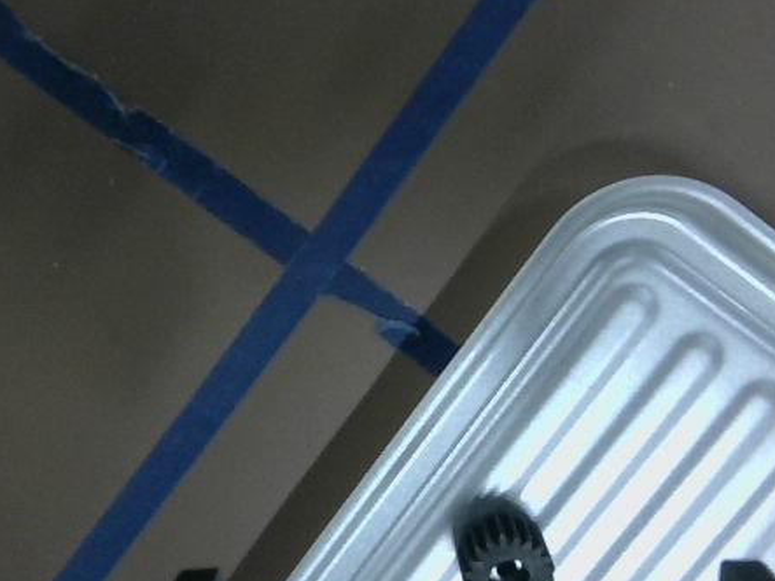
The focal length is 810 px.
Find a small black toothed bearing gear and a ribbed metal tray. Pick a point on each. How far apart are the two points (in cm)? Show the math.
Small black toothed bearing gear: pixel (504, 560), depth: about 18.2 cm
Ribbed metal tray: pixel (688, 399), depth: about 19.2 cm
Gap in the image plane: about 5.7 cm
Depth gap = 19.2 - 18.2 = 1.0 cm
Straight-line distance = sqrt(gap in the image plane^2 + depth gap^2) = sqrt(5.7^2 + 1.0^2) = 5.8 cm
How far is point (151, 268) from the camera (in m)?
0.185
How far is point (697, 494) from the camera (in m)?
0.197
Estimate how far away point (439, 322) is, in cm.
18.8
